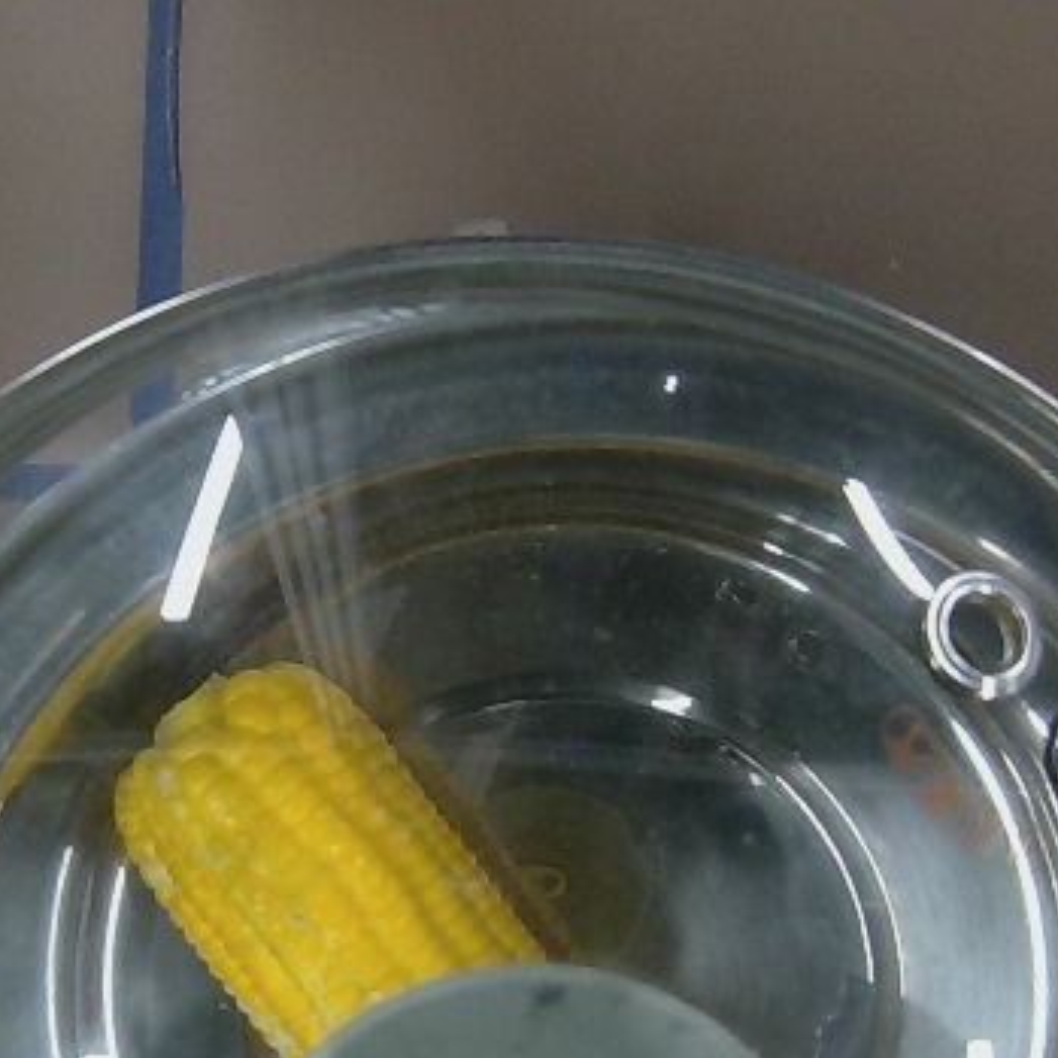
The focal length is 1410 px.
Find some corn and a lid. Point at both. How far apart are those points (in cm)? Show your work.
Corn: pixel (274, 816), depth ≈ 23.8 cm
Lid: pixel (871, 732), depth ≈ 24.8 cm
Gap across the image ≈ 10.5 cm
Depth gap = 24.8 - 23.8 = 1.0 cm
Distance = √(gap across the image² + depth gap²) = √(10.5² + 1.0²) = 10.5 cm
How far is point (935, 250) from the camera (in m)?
0.308
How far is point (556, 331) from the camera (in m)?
0.209
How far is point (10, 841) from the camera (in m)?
0.229
